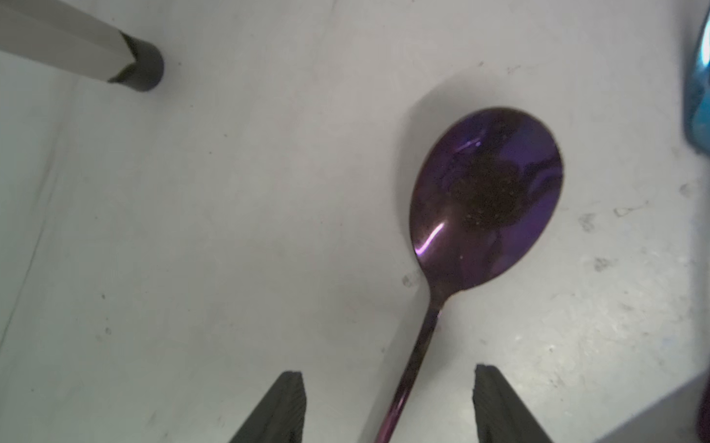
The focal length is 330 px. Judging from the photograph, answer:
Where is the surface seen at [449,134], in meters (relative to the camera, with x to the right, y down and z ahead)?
(0.025, -0.022, 0.085)

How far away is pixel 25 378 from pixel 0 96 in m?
0.100

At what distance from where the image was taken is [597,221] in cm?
9.8

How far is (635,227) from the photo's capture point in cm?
9.6

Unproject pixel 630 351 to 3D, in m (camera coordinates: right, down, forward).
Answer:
(0.086, 0.038, 0.103)

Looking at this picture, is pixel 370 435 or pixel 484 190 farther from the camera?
pixel 370 435

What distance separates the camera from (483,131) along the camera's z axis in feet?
0.271

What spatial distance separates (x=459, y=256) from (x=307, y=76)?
0.070 metres

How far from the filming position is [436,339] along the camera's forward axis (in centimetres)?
11.1

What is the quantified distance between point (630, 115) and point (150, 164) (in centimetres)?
15.5

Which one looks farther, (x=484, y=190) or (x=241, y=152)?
(x=241, y=152)

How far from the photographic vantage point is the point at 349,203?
108 millimetres

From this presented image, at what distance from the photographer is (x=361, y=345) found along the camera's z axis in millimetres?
115

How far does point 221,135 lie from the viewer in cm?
11.0

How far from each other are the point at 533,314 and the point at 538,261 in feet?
0.053

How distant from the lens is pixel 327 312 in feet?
0.376

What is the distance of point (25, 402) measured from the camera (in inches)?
5.43

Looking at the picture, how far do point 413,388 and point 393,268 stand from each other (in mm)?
39

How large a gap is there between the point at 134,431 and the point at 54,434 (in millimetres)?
34

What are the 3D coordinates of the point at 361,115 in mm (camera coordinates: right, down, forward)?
(2, -32, 103)
